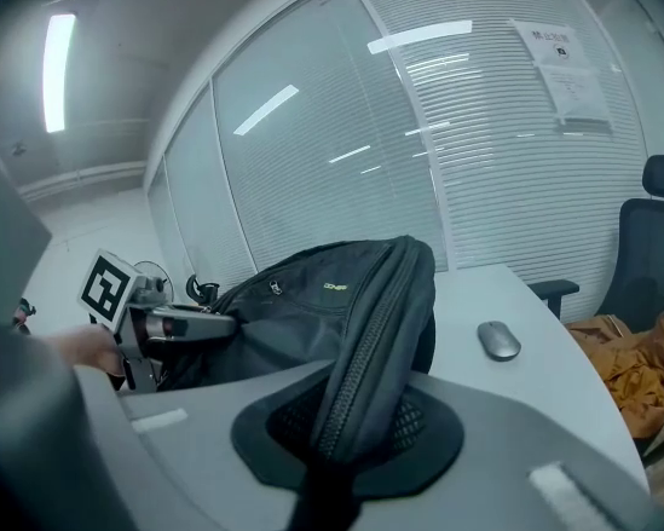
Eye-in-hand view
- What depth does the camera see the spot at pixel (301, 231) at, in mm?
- 893 mm
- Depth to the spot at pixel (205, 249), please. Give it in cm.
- 144.4 cm
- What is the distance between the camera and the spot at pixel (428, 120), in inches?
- 19.4 in
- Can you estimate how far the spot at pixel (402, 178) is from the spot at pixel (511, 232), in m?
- 0.447 m
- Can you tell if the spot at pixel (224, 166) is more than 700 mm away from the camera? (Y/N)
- Y
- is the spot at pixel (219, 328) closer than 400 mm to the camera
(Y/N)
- Y
